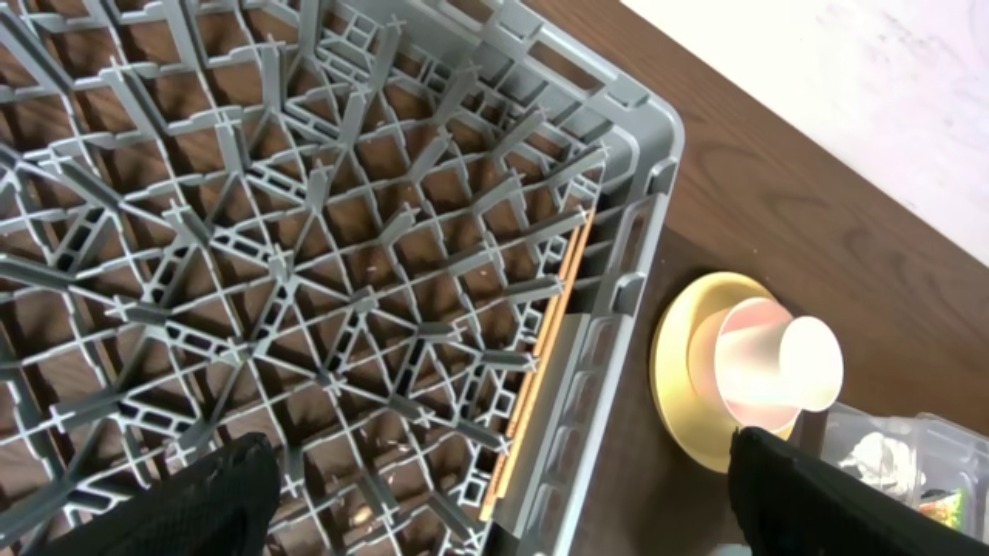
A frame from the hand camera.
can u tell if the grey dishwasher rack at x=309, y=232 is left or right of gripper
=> left
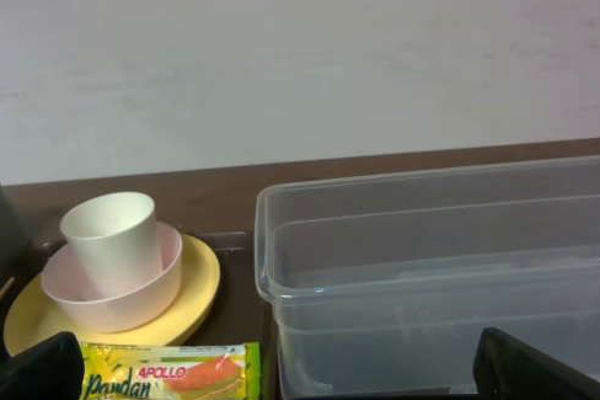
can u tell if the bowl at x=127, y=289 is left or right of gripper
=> left
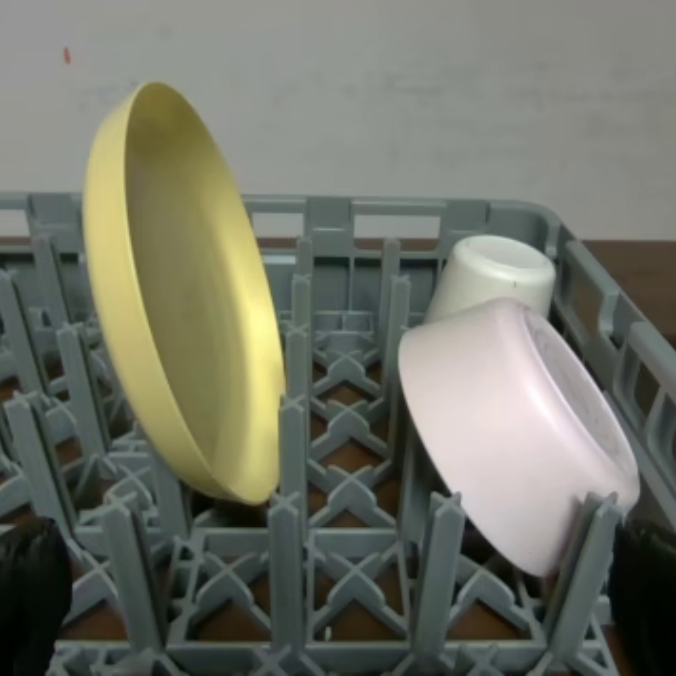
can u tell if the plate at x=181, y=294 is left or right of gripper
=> left
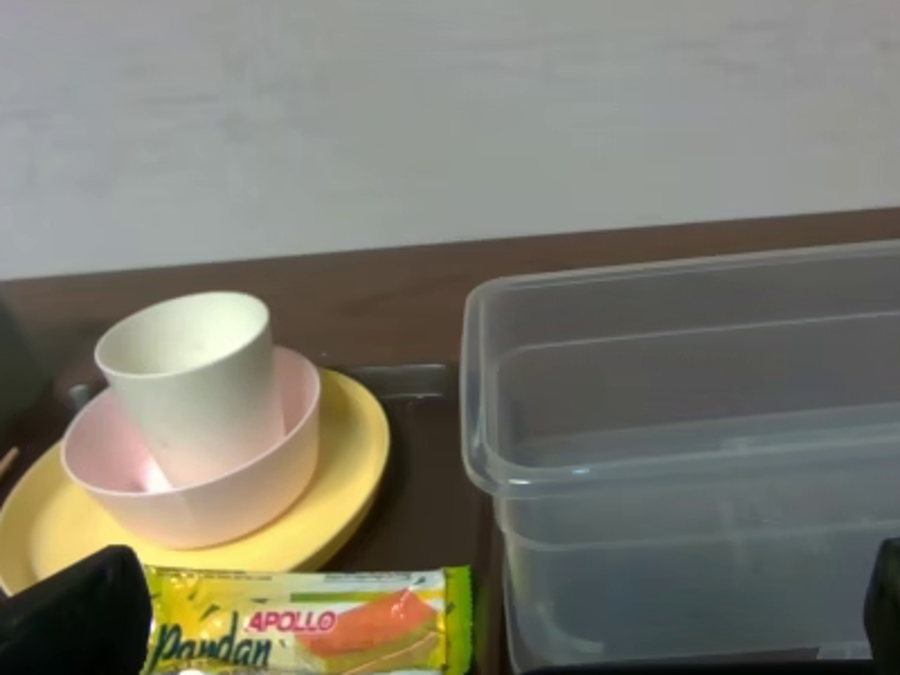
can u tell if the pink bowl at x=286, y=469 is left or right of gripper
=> left
